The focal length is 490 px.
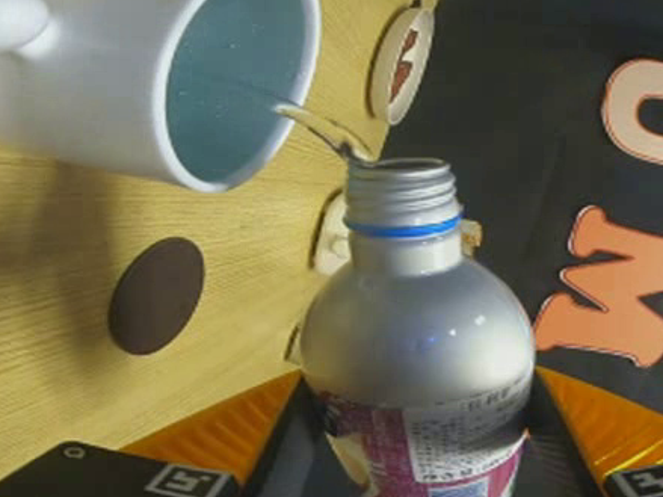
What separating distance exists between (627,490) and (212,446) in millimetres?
89

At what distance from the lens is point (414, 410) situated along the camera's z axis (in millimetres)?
113

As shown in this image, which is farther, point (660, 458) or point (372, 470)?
point (372, 470)

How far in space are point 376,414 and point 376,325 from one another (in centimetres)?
2.8

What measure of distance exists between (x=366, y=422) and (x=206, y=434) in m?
0.041

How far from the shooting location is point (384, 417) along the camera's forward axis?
0.117 m

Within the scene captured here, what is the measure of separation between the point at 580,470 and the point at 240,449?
0.076 m

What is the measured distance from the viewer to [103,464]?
82mm

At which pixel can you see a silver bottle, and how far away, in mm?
(416, 340), 112 mm

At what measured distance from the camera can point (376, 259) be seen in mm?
117

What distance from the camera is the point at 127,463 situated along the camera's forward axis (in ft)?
0.275

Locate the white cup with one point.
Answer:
(141, 61)

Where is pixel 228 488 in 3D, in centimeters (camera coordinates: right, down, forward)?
(-2.2, 5.3, 8.1)

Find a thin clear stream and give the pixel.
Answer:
(319, 124)

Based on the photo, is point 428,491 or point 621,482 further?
point 428,491

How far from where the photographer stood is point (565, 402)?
0.377 feet

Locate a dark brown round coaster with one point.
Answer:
[156, 295]

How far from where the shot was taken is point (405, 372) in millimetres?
111

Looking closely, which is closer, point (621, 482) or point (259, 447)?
point (621, 482)

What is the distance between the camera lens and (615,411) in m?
0.104

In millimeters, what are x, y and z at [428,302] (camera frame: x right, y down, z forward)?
(23, 15, 114)
